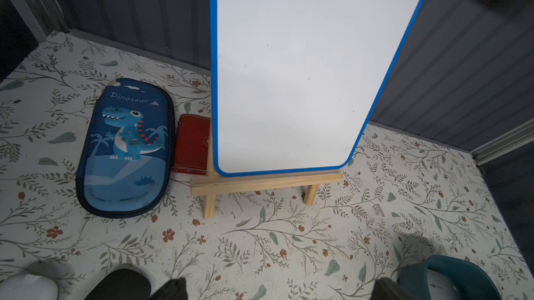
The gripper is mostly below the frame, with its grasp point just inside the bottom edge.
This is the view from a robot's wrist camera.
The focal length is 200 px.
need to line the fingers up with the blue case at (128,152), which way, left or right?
Left!

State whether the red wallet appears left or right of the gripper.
Pretty sure it's left.

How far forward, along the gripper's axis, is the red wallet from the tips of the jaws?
0.250 m more.

